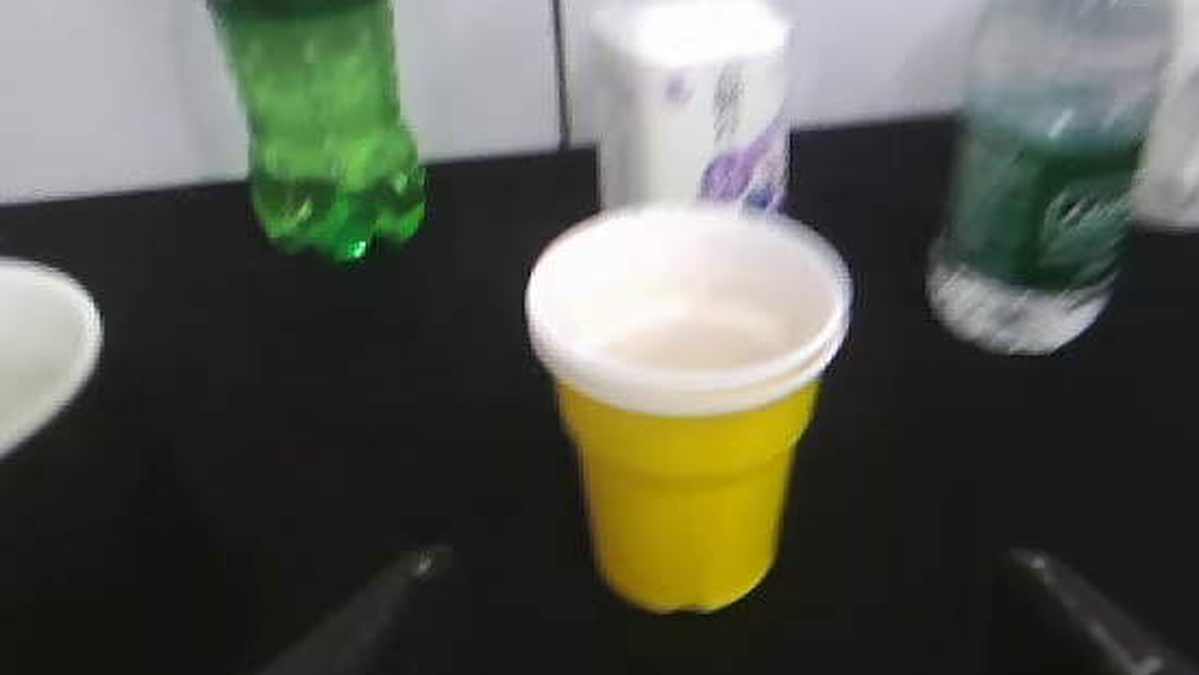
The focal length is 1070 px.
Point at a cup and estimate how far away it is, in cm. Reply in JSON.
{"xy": [688, 410], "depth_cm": 21.9}
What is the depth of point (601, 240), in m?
0.26
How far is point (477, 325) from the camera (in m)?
0.36
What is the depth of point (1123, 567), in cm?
28.0
